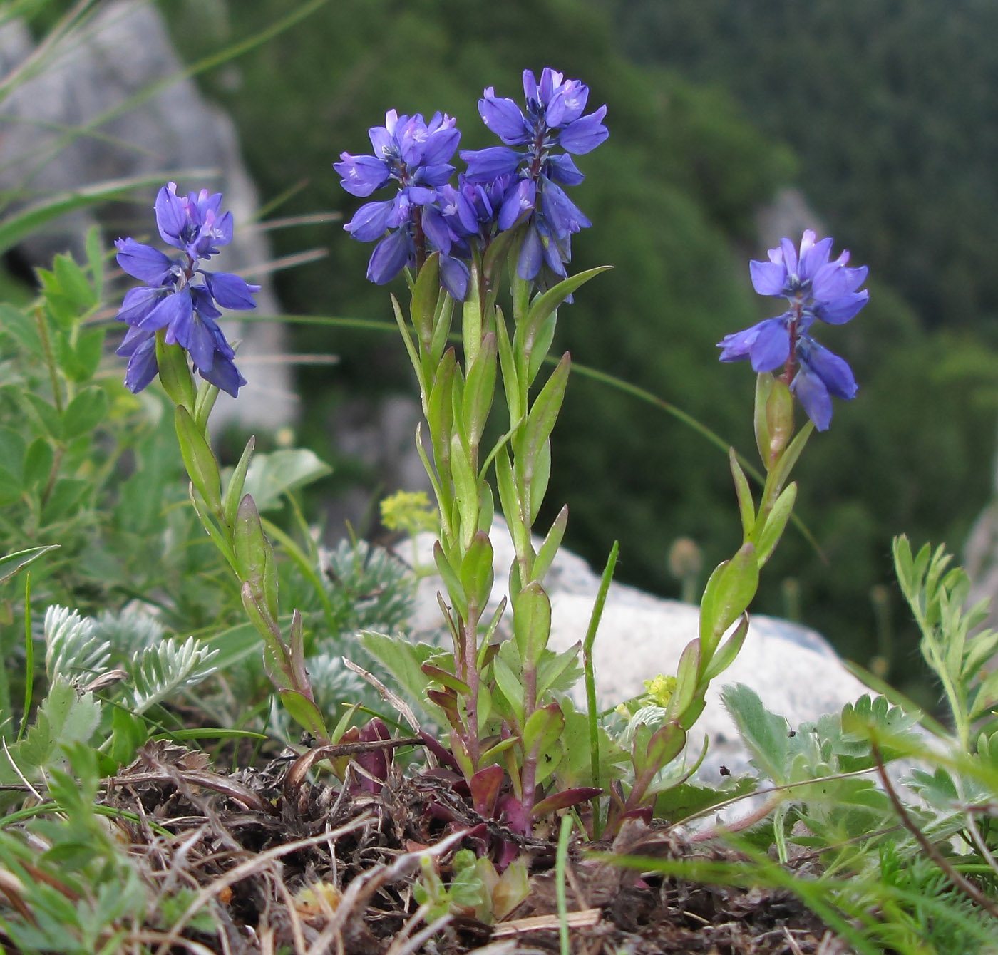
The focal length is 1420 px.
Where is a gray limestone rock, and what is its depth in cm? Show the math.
Pixel: (659, 651)
Endpoints: (403, 551), (855, 698)
Size in the image = √((855 - 403)² + (698 - 551)²) = 475 px
Actual size ≈ 8.5 cm
Depth = focal length × actual size / size in the image = 1420 × 8.5 / 475 = 25.4 cm
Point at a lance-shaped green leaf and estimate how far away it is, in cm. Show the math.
Pixel: (541, 420)
Endpoints: (521, 485), (567, 352)
Size in the image = √((567 - 521)² + (485 - 352)²) = 141 px
Actual size ≈ 1.7 cm
Depth = focal length × actual size / size in the image = 1420 × 1.7 / 141 = 17.1 cm
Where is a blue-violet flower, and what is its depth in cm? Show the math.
Pixel: (539, 162)
Endpoints: (533, 279), (545, 67)
Size in the image = √((545 - 533)² + (279 - 67)²) = 212 px
Actual size ≈ 2.5 cm
Depth = focal length × actual size / size in the image = 1420 × 2.5 / 212 = 16.7 cm
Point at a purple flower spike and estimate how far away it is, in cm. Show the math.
Pixel: (181, 291)
Endpoints: (145, 386), (189, 192)
Size in the image = √((189 - 145)² + (386 - 192)²) = 199 px
Actual size ≈ 2.3 cm
Depth = focal length × actual size / size in the image = 1420 × 2.3 / 199 = 16.4 cm
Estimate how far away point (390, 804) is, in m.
0.165
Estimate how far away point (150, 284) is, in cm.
16.3
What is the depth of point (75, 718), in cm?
16.0
